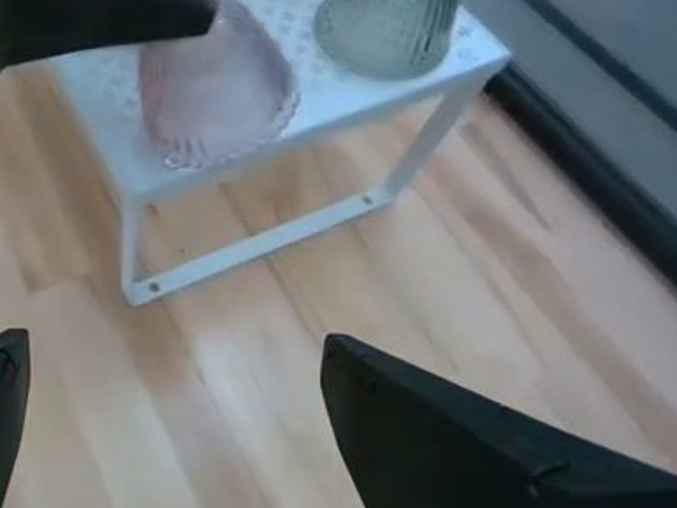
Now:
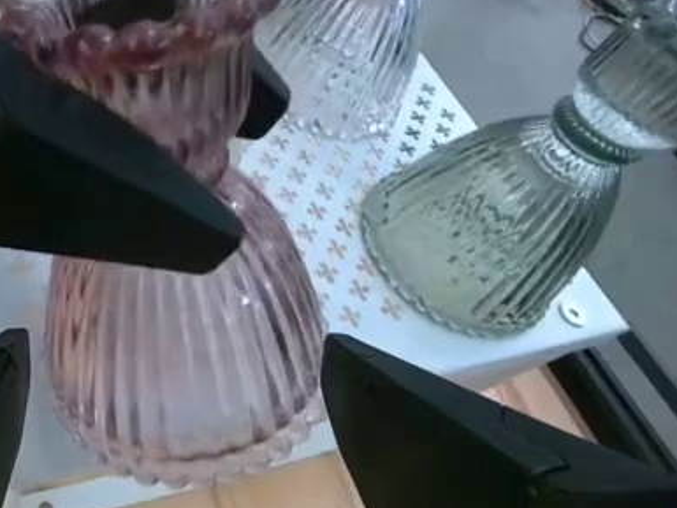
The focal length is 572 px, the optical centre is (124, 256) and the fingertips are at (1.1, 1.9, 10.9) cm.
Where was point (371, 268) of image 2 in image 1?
[324, 55]
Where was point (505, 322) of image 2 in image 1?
[417, 66]
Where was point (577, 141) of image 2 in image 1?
out of view
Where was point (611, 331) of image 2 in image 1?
[499, 58]
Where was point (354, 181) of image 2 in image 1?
[308, 6]
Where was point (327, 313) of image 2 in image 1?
[298, 85]
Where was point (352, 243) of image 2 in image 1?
[310, 43]
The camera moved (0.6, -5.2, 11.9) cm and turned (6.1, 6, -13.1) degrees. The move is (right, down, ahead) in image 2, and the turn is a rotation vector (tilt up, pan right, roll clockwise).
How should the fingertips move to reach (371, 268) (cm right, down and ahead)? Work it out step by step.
Match in image 1: (324, 55)
Lens distortion: small
With the camera's turn undone = (324, 55) rotated by (-6.1, -6, 13.1) degrees = (286, 167)
Disparity in y = 167 - 268 = -101 px
Pixels from centre = 167 - 256 = -89 px
Depth = (focal length * move down - pixels from centre * move ahead) / disparity = (572 * (-5.2) - (-89) * 11.9) / (-101) = (-2974.4 - (-1059.1)) / (-101) = -1915.3 / (-101) = 19.0 cm
Right of the camera = (x - centre x) * depth / focal length = (371 - 124) * 19.0 / 572 = 8.2 cm
Down from the camera = (y - centre y) * depth / focal length = (268 - 256) * 19.0 / 572 = 0.4 cm
From the fingertips = (right, down, depth) - fingertips = (8.2, 0.4, 19.0) - (1.1, 1.9, 10.9) = (7.1, -1.5, 8.1) cm
Between the fingers? no
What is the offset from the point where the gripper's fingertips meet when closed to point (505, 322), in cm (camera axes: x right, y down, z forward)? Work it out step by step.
Match in image 1: (417, 66)
Lens distortion: small
With the camera's turn undone = (417, 66) rotated by (-6.1, -6, 13.1) degrees = (366, 197)
Disparity in x = 366 - 505 = -139 px
Pixels from centre = 366 - 124 = 242 px
Depth = (focal length * move right - pixels from centre * move ahead) / disparity = (572 * 0.6 - 242 * 11.9) / (-139) = (343.2 - 2879.8) / (-139) = -2536.6 / (-139) = 18.2 cm
Right of the camera = (x - centre x) * depth / focal length = (505 - 124) * 18.2 / 572 = 12.1 cm
Down from the camera = (y - centre y) * depth / focal length = (322 - 256) * 18.2 / 572 = 2.1 cm
From the fingertips = (right, down, depth) - fingertips = (12.1, 2.1, 18.2) - (1.1, 1.9, 10.9) = (11.0, 0.2, 7.3) cm
Between the fingers? no
